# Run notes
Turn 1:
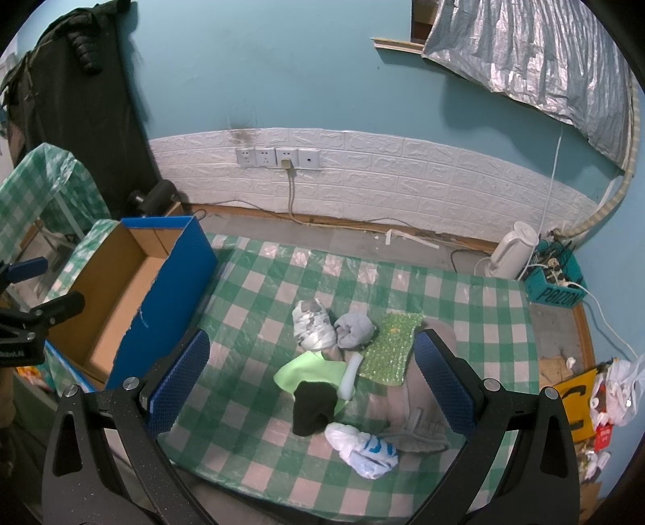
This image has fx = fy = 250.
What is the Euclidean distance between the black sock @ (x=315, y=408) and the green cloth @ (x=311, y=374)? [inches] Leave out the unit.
2

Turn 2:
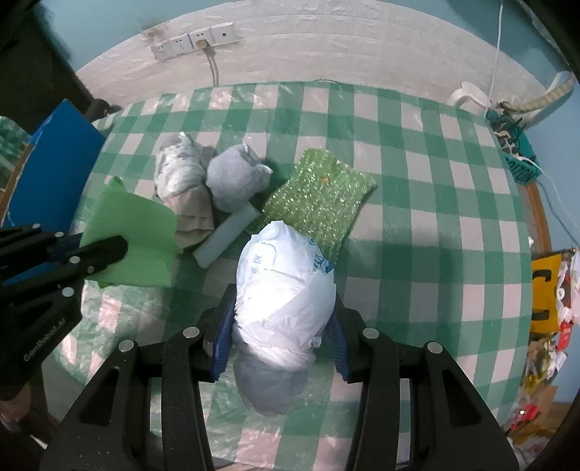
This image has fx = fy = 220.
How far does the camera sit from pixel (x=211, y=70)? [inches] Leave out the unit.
26

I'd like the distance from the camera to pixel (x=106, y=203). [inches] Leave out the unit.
4

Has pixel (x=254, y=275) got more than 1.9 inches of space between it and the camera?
yes

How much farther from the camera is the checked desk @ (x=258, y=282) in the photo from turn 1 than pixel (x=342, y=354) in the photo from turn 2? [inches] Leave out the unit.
13

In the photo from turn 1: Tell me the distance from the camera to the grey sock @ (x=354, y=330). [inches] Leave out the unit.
12

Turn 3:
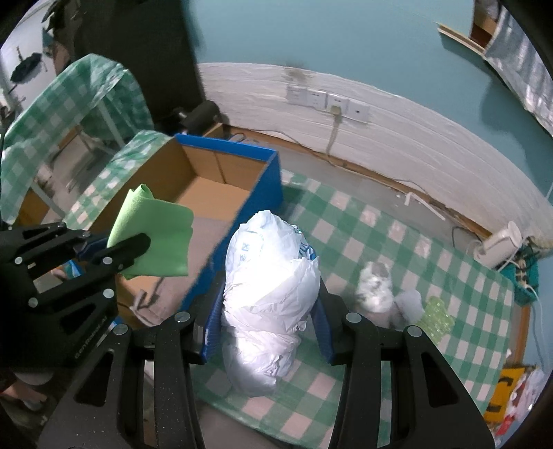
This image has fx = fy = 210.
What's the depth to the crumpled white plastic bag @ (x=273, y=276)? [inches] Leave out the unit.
3

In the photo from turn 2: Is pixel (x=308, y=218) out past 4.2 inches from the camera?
yes

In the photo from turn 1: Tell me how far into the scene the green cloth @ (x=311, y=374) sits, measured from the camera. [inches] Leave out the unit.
12

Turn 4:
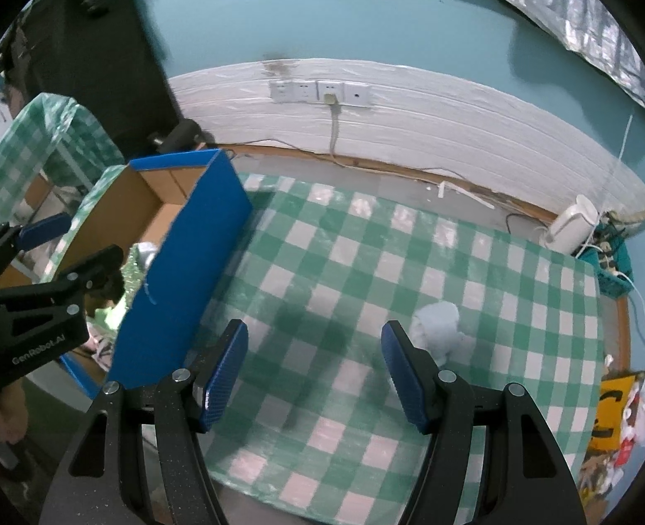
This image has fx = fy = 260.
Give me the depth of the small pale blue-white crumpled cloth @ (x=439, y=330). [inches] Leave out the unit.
9

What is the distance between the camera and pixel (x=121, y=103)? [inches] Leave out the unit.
24

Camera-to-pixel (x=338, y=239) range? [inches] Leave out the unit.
13

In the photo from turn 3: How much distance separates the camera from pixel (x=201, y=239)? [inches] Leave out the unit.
14

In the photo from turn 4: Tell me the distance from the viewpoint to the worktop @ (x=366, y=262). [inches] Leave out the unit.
13

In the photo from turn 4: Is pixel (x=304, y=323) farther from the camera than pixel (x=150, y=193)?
no

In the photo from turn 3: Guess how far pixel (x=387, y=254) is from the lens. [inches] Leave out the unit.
13

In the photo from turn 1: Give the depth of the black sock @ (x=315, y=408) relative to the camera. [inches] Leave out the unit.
10

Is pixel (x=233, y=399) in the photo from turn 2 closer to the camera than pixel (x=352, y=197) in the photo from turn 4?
yes

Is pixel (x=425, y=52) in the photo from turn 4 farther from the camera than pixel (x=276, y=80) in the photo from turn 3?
no

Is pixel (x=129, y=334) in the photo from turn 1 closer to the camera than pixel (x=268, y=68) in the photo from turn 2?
yes

